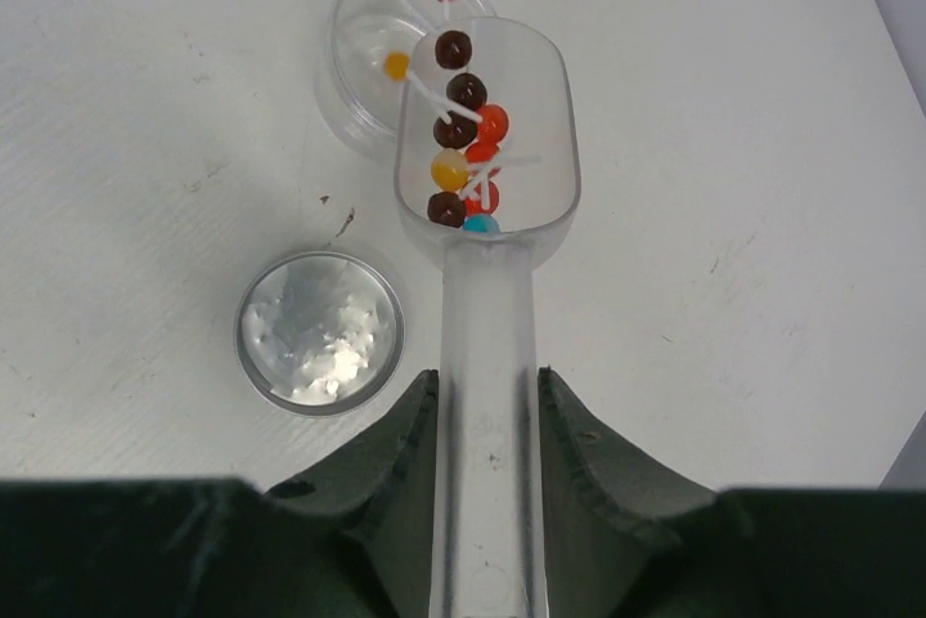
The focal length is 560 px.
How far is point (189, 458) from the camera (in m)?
0.27
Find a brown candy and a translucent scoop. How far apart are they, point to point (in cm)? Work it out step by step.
Brown candy: at (464, 89), depth ≈ 18.8 cm
Translucent scoop: at (488, 520), depth ≈ 11.2 cm
Offset in the image plane ≈ 11.8 cm
Depth offset = 18.8 - 11.2 = 7.6 cm
Straight-line distance = sqrt(offset in the image plane^2 + depth offset^2) = sqrt(11.8^2 + 7.6^2) = 14.0 cm
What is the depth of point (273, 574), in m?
0.04
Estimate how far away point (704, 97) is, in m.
0.39
